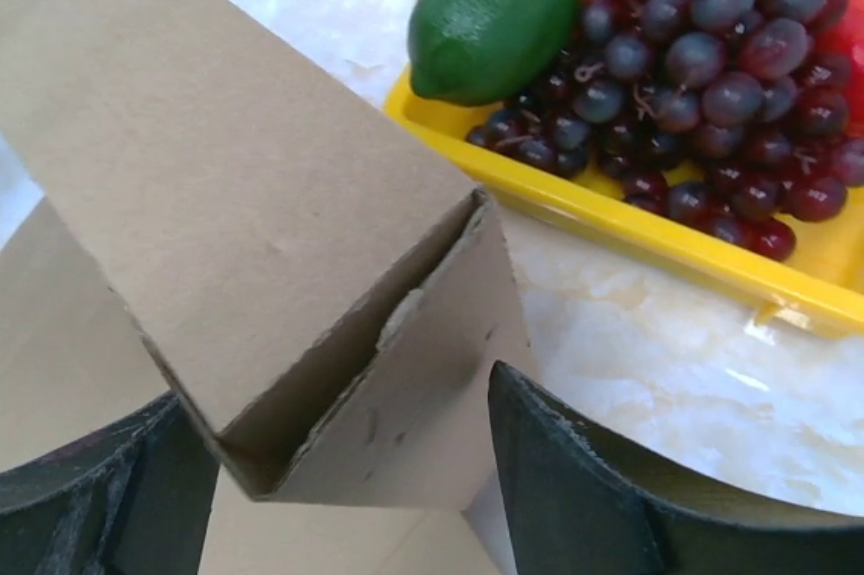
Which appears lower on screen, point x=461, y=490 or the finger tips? Point x=461, y=490 is lower in the image.
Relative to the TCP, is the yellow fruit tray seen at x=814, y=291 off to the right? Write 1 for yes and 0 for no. 1
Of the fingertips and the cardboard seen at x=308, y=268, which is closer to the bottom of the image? The fingertips are nearer the bottom of the image than the cardboard seen at x=308, y=268.
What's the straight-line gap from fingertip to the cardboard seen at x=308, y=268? Around 0.05 metres to the cardboard seen at x=308, y=268.
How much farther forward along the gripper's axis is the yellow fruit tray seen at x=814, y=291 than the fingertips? About 0.07 metres, forward only.
